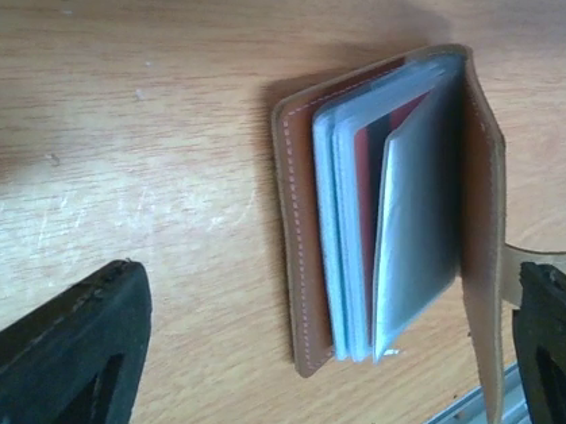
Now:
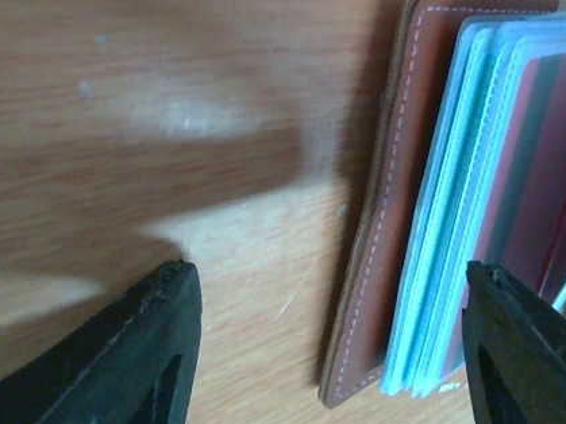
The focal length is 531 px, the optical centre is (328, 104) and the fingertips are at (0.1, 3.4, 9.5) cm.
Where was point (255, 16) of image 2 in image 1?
[238, 52]
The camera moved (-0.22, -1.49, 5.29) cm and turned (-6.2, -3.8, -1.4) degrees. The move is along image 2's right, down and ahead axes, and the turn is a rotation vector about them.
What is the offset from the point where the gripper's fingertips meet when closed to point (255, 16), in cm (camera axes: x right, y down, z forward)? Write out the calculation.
In image 1: (238, 52)
Lens distortion: small
Corrected for the turn = (238, 52) rotated by (6.2, 3.8, 1.4) degrees = (275, -8)
Parallax in y = -8 - 16 = -24 px
Pixels from centre = -8 - 104 = -112 px
Depth = (focal length * move down - pixels from centre * move ahead) / parallax = (531 * (-1.49) - (-112) * 5.29) / (-24) = (-791.19 - (-592.48)) / (-24) = -198.71 / (-24) = 8.3 cm
Right of the camera = (x - centre x) * depth / focal length = (255 - 328) * 8.3 / 531 = -1.1 cm
Down from the camera = (y - centre y) * depth / focal length = (16 - 104) * 8.3 / 531 = -1.4 cm
Offset = (right, down, depth) - fingertips = (-1.1, -1.4, 8.3) - (0.1, 3.4, 9.5) = (-1.2, -4.8, -1.2) cm
Would closing now pinch that exact spot? no
